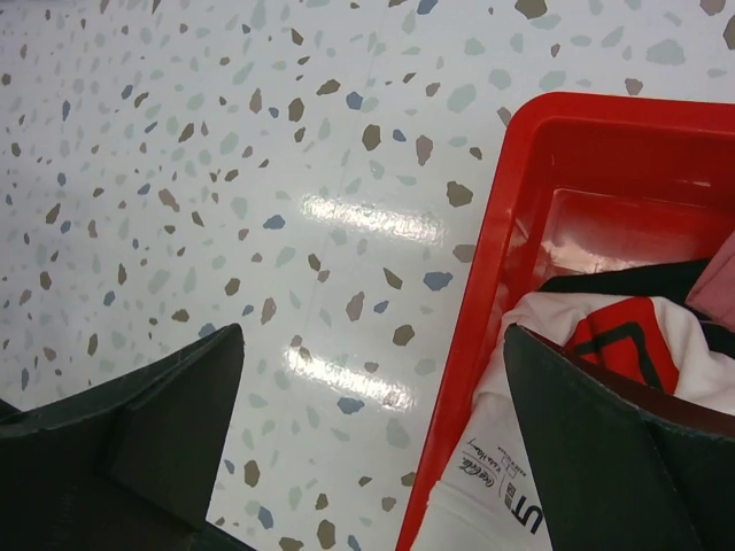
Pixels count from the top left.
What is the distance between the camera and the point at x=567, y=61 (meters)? About 0.271 meters.
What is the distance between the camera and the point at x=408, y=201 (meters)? About 0.302 meters.
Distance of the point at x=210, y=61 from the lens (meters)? About 0.385 meters.
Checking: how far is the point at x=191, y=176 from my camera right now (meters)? About 0.380 meters.
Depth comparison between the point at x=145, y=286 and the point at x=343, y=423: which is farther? The point at x=145, y=286.
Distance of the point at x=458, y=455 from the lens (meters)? About 0.191 meters.
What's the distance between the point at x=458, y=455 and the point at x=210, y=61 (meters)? About 0.373 meters.
